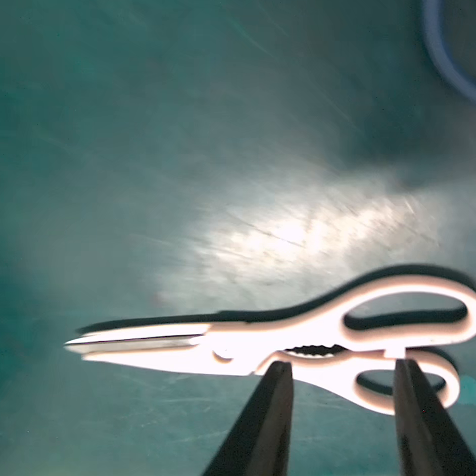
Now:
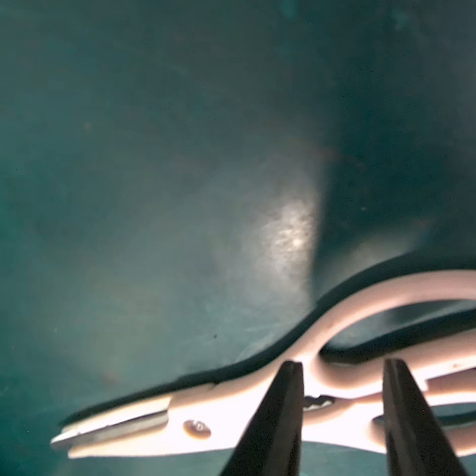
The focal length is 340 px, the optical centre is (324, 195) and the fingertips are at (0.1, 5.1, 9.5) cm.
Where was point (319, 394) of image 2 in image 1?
[333, 344]
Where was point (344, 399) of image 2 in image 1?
[348, 351]
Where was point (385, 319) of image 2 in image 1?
[393, 302]
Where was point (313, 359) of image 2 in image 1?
[339, 319]
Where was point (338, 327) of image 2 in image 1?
[361, 299]
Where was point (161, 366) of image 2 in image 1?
[203, 299]
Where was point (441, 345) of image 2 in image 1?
[419, 325]
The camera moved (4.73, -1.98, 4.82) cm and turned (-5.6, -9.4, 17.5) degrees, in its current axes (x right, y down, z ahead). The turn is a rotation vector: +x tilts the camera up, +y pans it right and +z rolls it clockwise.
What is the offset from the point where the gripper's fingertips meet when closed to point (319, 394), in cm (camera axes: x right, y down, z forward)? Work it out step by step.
Match in image 1: (333, 344)
Lens distortion: small
With the camera's turn undone = (333, 344) rotated by (5.6, 9.4, -17.5) degrees = (427, 292)
Parallax in x = 427 - 319 = 108 px
Pixels from centre = 427 - 324 = 103 px
Depth = (focal length * move right - pixels from centre * move ahead) / parallax = (340 * 4.73 - 103 * 4.82) / 108 = (1608.2 - 496.46) / 108 = 1111.74 / 108 = 10.3 cm
Right of the camera ~ -0.2 cm
Down from the camera ~ 5.6 cm
From the fingertips = (right, down, depth) - fingertips = (-0.2, 5.6, 10.3) - (0.1, 5.1, 9.5) = (-0.3, 0.5, 0.8) cm
Would closing now pinch that exact spot? yes
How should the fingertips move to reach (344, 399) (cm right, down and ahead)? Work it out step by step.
Match in image 1: (348, 351)
Lens distortion: small
With the camera's turn undone = (348, 351) rotated by (5.6, 9.4, -17.5) degrees = (444, 295)
Parallax in y = 295 - 399 = -104 px
Pixels from centre = 295 - 195 = 100 px
Depth = (focal length * move down - pixels from centre * move ahead) / parallax = (340 * (-1.98) - 100 * 4.82) / (-104) = (-673.2 - 482) / (-104) = -1155.2 / (-104) = 11.1 cm
Right of the camera ~ 0.7 cm
Down from the camera ~ 6.2 cm
From the fingertips = (right, down, depth) - fingertips = (0.7, 6.2, 11.1) - (0.1, 5.1, 9.5) = (0.6, 1.1, 1.6) cm
Would closing now pinch that exact spot? no
